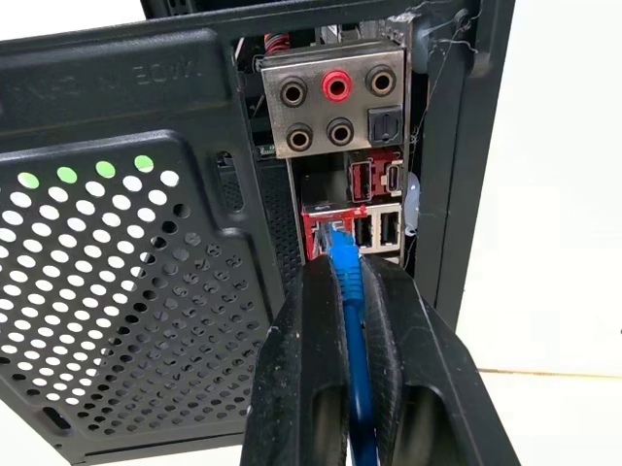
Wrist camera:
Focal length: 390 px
What distance is point column 232, row 87 from the camera at?
0.096 m.
If you measured from the camera, would point column 233, row 50 or the red-framed port at column 326, row 234 be closer?
Point column 233, row 50.
Looking at this photo, what's the depth of point column 453, row 75?
0.100 m.
